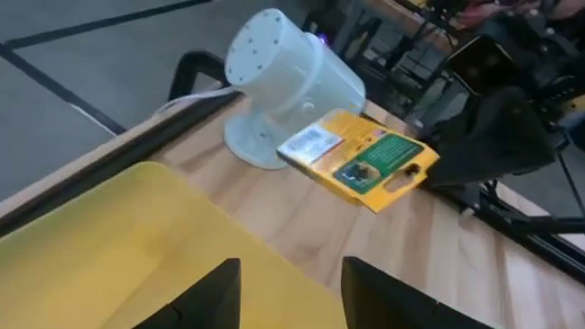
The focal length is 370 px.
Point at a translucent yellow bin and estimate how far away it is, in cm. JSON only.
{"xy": [83, 272], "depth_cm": 30.6}
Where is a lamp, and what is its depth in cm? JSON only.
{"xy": [284, 68], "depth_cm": 38.3}
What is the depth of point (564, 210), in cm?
291.2
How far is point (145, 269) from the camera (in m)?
0.329
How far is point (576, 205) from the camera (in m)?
3.071
